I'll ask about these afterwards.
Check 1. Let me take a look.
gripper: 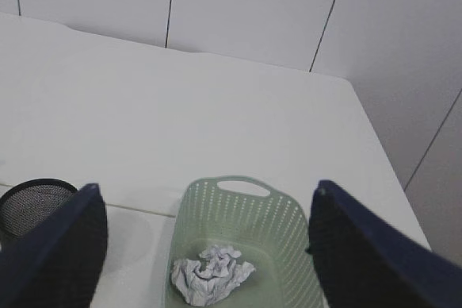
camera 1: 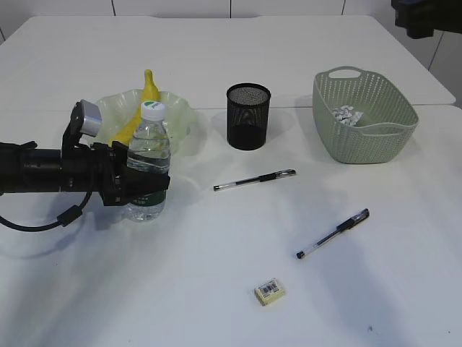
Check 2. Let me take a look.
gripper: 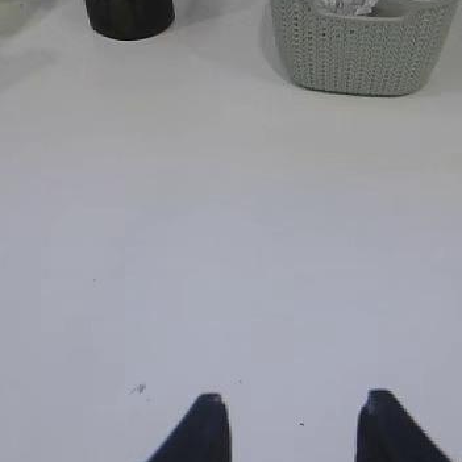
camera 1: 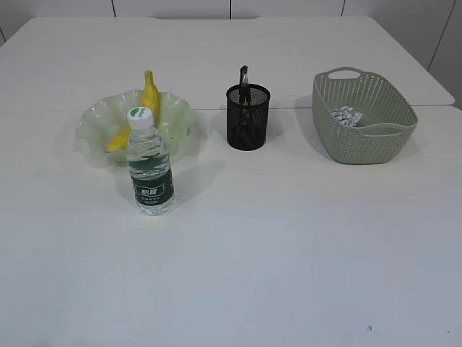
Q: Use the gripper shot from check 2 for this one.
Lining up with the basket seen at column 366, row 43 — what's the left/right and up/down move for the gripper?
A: 6.7 centimetres right; 2.9 centimetres up
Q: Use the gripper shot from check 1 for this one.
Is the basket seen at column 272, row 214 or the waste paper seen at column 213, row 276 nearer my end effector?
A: the waste paper
